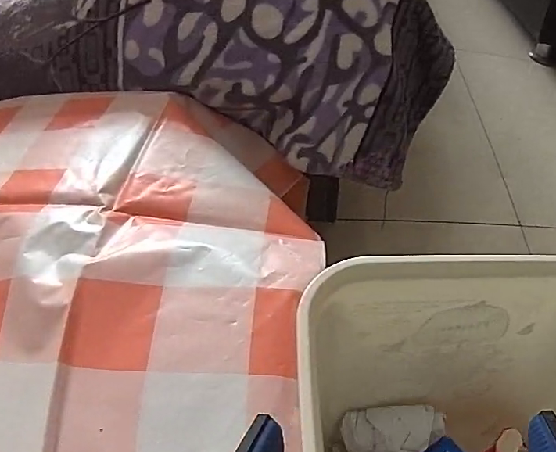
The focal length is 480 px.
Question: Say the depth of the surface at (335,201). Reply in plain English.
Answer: Maybe 63.1 cm.

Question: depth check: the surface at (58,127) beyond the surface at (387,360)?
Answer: Yes.

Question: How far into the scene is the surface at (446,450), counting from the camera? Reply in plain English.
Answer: Estimated at 37.7 cm.

